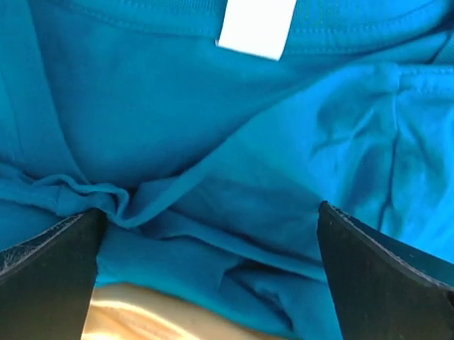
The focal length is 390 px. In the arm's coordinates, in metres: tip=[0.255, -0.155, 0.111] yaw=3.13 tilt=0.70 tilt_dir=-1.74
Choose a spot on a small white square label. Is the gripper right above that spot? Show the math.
Small white square label: pixel (259, 12)
Spot straight below the gripper: (209, 214)
Gap right in the image ≈ 0.018 m
Gap up in the image ≈ 0.074 m
Image right, in the arm's axes = (cos(yaw), sin(yaw)) = (cos(3.13), sin(3.13)) = (-1.000, 0.012)
Image up, in the arm's axes = (-sin(yaw), cos(yaw)) = (-0.012, -1.000)
Move = gap right × image right + gap up × image up = 0.018 × (-1.000, 0.012) + 0.074 × (-0.012, -1.000) = (-0.019, -0.074) m
New position = tip + move = (0.255, -0.155) + (-0.019, -0.074) = (0.236, -0.229) m
Distance to move = √((-0.019)² + (-0.074)²) = 0.076 m
Lined up (within 0.02 m)? 0.076 ≥ 0.02, so no
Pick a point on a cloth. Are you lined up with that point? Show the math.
Cloth: pixel (84, 91)
Spot straight below the gripper: (209, 214)
Gap right in the image ≈ -0.045 m
Gap up in the image ≈ 0.047 m
Image right, in the arm's axes = (cos(yaw), sin(yaw)) = (cos(3.13), sin(3.13)) = (-1.000, 0.012)
Image up, in the arm's axes = (-sin(yaw), cos(yaw)) = (-0.012, -1.000)
Move = gap right × image right + gap up × image up = -0.045 × (-1.000, 0.012) + 0.047 × (-0.012, -1.000) = (0.044, -0.048) m
New position = tip + move = (0.255, -0.155) + (0.044, -0.048) = (0.299, -0.203) m
Distance to move = √(0.044² + (-0.048)²) = 0.065 m
Lined up (within 0.02 m)? 0.065 ≥ 0.02, so no
